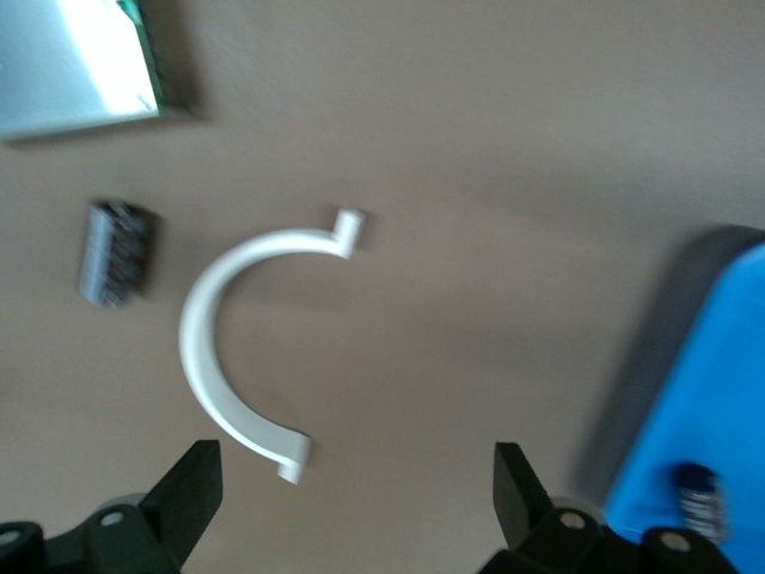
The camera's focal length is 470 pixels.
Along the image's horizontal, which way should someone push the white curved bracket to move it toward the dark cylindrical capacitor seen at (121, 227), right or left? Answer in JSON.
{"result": "left"}
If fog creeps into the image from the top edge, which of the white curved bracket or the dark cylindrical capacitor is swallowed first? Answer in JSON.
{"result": "the dark cylindrical capacitor"}
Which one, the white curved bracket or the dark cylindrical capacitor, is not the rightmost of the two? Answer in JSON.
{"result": "the dark cylindrical capacitor"}
